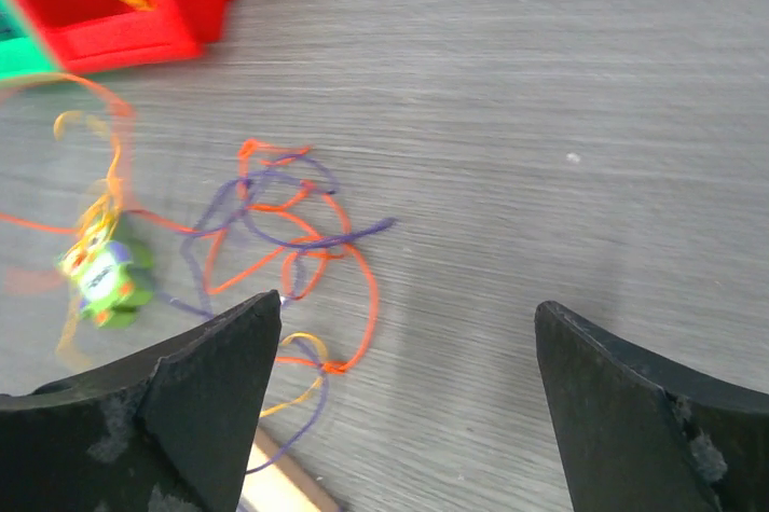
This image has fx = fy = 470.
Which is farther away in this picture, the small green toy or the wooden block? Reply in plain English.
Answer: I'd go with the small green toy.
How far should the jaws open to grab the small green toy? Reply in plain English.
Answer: About 5.2 centimetres across.
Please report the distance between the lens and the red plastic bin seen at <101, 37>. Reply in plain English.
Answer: Looks like 29.1 centimetres.
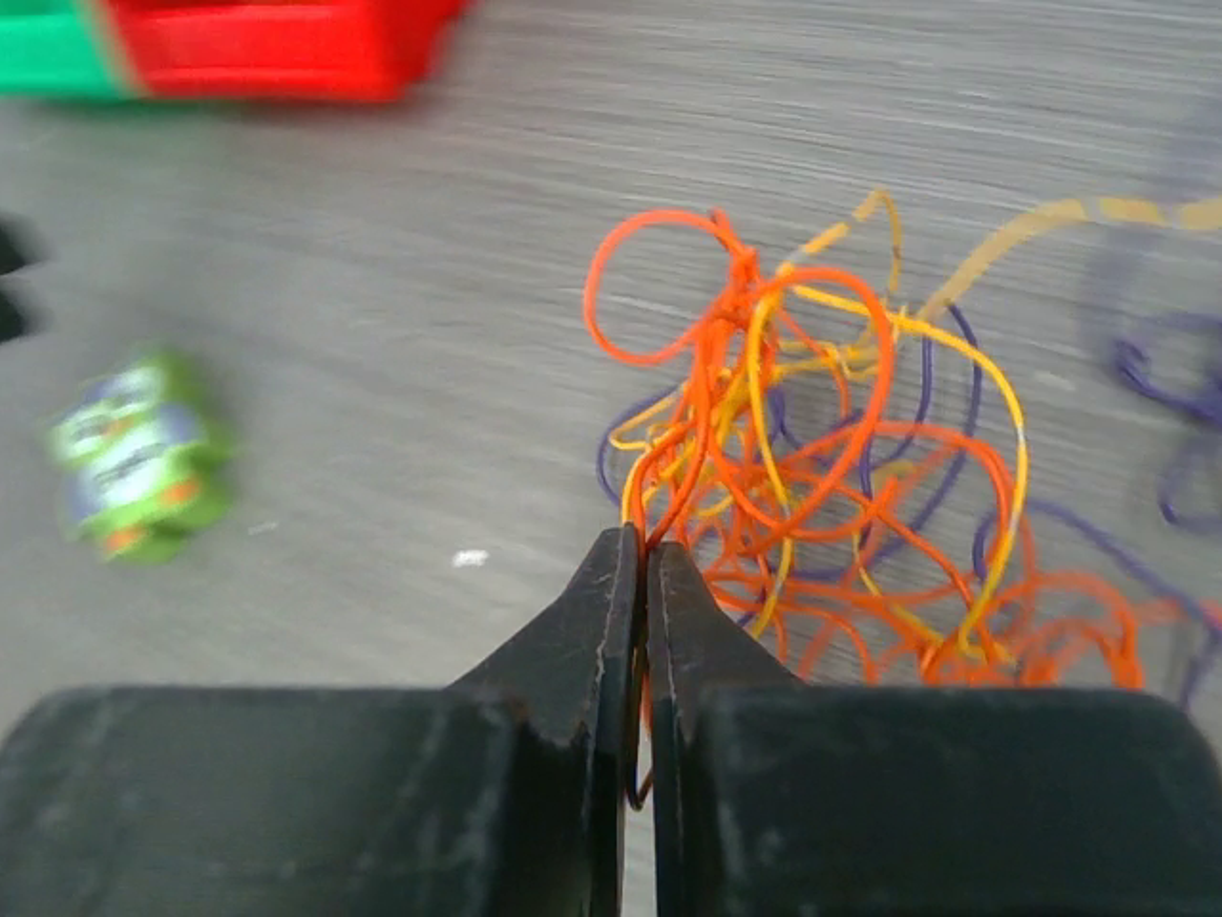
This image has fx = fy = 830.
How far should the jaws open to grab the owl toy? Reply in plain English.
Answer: About 5.9 centimetres across.
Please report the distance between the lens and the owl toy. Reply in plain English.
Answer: Looks like 27.9 centimetres.
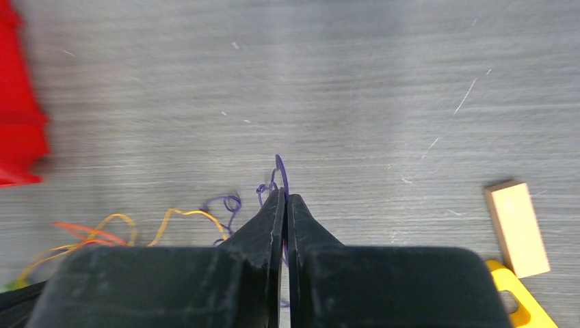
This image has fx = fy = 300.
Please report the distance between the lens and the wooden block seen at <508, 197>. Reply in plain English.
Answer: Looks like 22.8 centimetres.
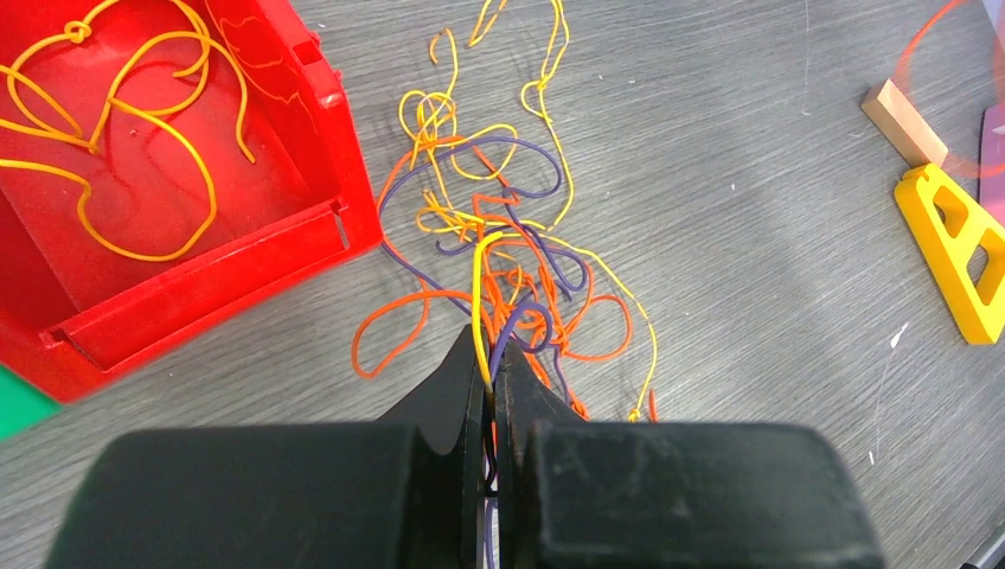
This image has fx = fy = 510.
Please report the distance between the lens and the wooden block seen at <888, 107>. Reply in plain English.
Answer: Looks like 36.9 centimetres.
